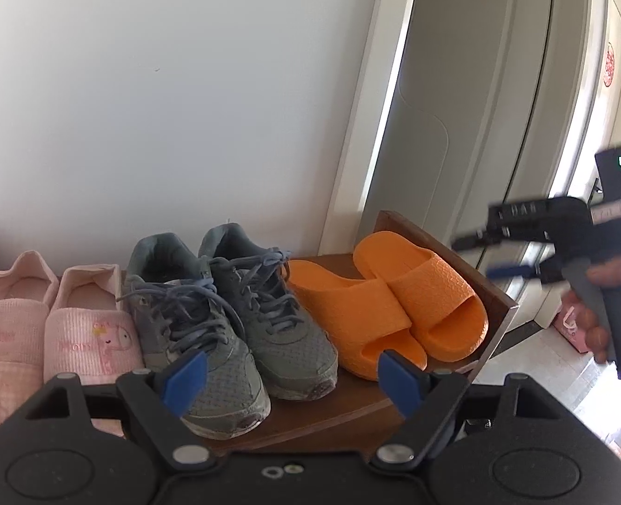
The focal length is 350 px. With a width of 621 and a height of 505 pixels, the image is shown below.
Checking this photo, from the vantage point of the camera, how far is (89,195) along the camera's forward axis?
38.9 centimetres

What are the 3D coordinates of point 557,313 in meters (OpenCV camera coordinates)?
(1.564, 0.350, 1.770)

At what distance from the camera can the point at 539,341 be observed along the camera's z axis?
1.670m

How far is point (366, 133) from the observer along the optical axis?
55.4 centimetres

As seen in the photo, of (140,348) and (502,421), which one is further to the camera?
(140,348)

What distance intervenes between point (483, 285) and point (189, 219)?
0.420m

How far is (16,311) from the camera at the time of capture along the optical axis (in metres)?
0.236

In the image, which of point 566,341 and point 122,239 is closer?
point 122,239

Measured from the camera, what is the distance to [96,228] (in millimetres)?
415

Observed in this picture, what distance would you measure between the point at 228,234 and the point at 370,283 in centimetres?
17.9

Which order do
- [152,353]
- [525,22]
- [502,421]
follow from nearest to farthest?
[502,421]
[152,353]
[525,22]

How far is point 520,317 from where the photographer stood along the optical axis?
164.4 cm

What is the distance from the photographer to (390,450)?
0.060 metres

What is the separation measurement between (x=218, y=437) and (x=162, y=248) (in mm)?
214

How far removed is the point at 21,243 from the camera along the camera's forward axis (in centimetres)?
35.6

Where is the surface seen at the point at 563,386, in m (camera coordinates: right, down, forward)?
(1.376, 0.684, 1.400)

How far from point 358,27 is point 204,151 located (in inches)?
12.61

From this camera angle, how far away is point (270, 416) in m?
0.292

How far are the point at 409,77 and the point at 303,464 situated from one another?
159.0cm

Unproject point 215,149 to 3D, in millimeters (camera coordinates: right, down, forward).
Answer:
(-130, -144, 455)

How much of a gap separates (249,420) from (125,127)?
369 mm

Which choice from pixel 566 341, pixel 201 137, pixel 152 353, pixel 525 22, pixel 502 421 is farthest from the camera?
pixel 566 341
